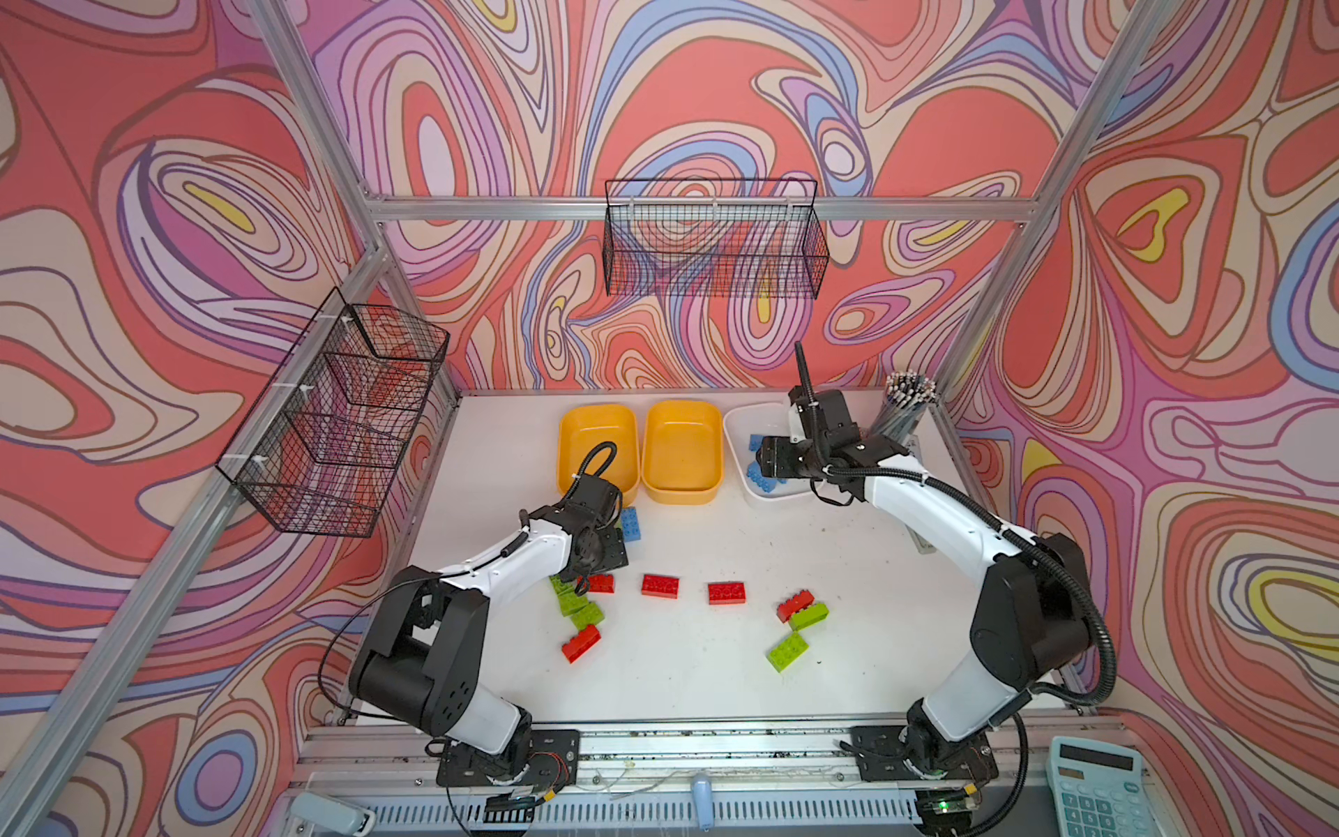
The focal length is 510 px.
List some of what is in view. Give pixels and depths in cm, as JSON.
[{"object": "red lego", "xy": [719, 593], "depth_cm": 90.1}, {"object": "green lego", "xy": [787, 653], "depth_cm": 83.4}, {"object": "green lego right small", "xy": [814, 614], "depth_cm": 86.7}, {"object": "red lego", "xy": [579, 646], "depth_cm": 82.4}, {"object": "green lego", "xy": [591, 615], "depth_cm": 86.9}]
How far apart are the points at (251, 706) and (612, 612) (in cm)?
50.4
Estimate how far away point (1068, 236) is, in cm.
88.2
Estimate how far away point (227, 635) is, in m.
0.640
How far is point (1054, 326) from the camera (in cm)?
89.5
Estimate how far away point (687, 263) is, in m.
1.043
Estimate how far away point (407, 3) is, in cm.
73.2
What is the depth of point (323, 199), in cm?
83.8
